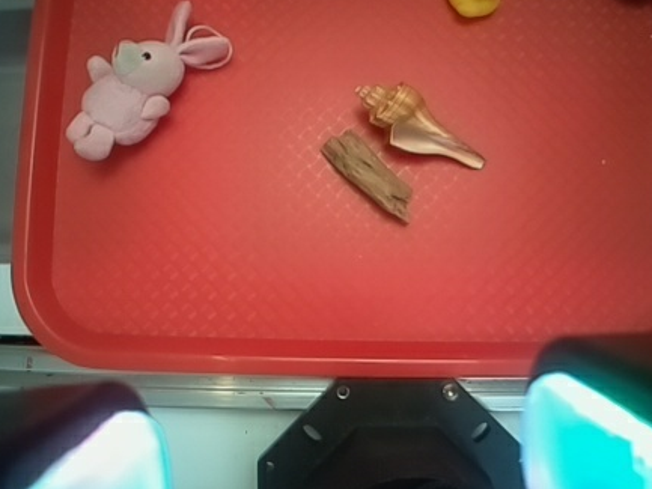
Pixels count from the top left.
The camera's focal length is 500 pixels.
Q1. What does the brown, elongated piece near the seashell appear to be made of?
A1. Weathered wood

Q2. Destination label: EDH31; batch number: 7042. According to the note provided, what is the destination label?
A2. EDH31

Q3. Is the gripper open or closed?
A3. The gripper is open, with its two fingers set well apart.

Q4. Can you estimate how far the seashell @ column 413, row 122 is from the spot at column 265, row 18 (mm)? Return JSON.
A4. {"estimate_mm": 116}

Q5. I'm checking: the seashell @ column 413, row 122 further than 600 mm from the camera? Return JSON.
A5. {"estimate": false}

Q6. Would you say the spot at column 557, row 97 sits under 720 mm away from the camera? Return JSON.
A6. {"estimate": true}

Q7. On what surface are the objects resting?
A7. The objects are resting on a textured red tray.

